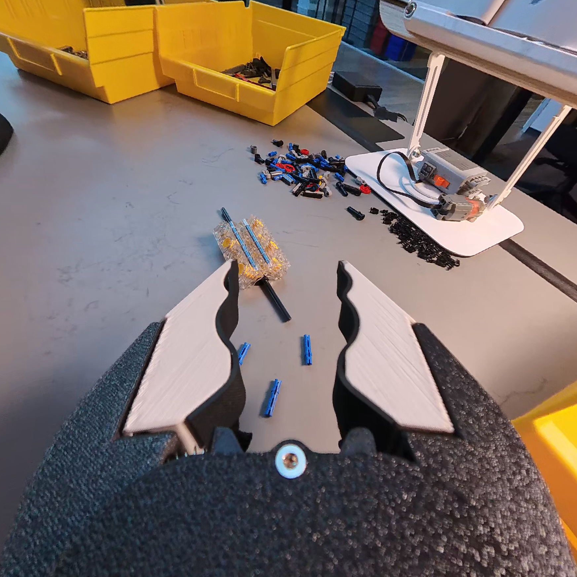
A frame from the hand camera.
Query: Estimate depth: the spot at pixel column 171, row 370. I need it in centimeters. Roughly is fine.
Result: Roughly 8 cm from the viewpoint.
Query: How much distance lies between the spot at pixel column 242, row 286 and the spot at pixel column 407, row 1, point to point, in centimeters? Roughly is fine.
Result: Roughly 35 cm.
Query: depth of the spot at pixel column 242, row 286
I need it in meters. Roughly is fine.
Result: About 0.23 m from the camera.
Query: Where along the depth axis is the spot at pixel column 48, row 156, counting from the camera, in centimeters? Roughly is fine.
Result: 31 cm, roughly.
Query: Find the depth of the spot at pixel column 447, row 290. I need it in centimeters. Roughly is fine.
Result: Around 26 cm.
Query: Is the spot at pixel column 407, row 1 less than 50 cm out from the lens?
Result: yes
